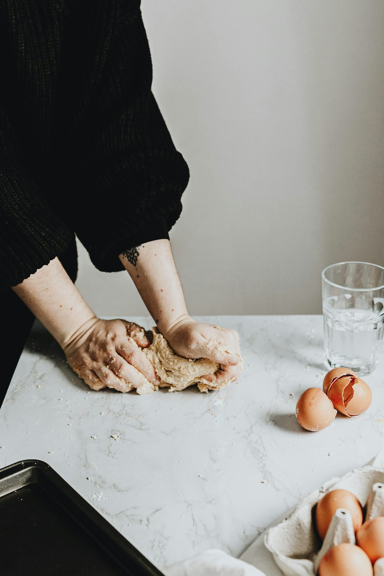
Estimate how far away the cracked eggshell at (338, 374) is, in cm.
76.9
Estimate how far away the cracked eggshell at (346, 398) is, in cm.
73.2
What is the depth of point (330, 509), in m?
0.51
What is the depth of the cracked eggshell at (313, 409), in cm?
71.0
